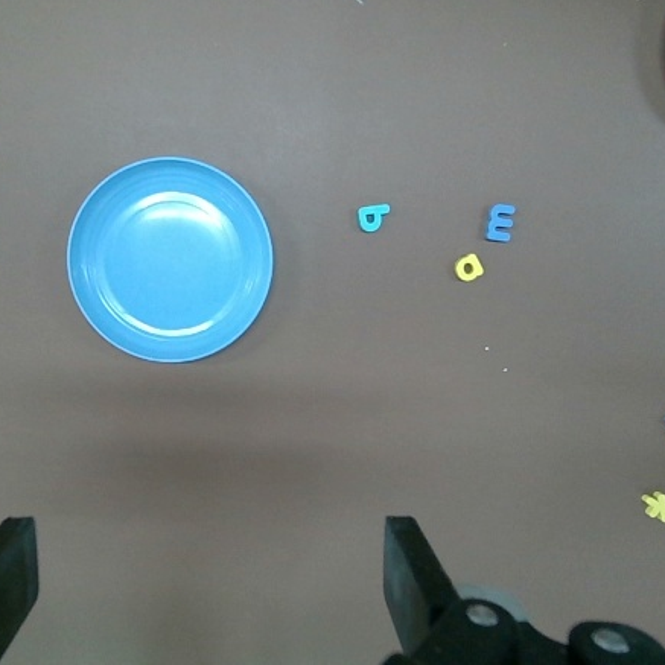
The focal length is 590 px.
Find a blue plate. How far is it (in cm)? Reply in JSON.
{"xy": [171, 260], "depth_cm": 58.5}
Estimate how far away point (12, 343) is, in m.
0.598
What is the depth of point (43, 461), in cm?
61.3
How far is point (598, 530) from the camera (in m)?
0.641
